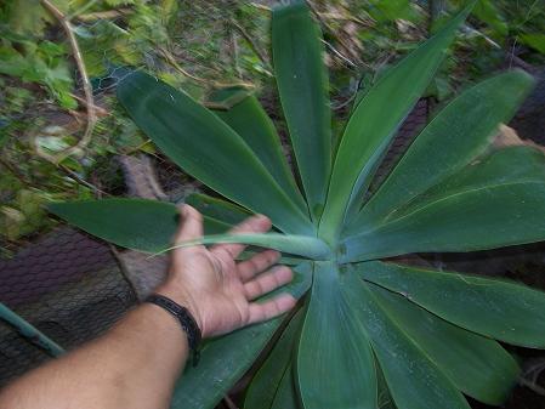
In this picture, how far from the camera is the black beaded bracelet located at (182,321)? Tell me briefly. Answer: The range from the camera to the black beaded bracelet located at (182,321) is 83.1cm.
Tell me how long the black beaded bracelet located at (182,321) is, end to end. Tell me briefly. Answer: In real life, the black beaded bracelet located at (182,321) is about 7.2cm long.
